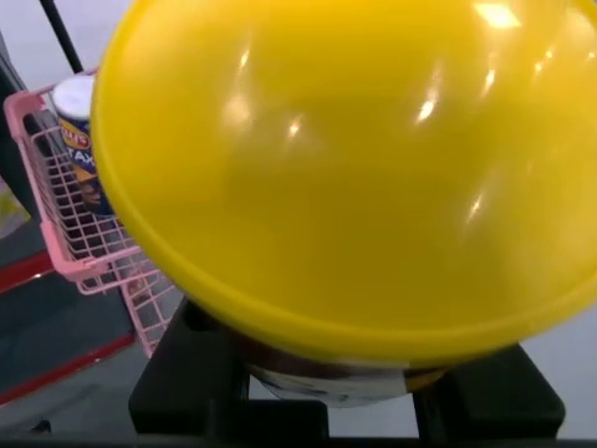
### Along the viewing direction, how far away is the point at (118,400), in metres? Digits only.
1.025

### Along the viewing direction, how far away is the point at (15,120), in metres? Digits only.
0.555

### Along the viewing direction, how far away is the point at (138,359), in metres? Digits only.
1.076

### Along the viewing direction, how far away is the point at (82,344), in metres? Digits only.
1.003

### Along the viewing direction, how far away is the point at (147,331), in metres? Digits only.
1.048

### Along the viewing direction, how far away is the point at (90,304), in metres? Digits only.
1.043

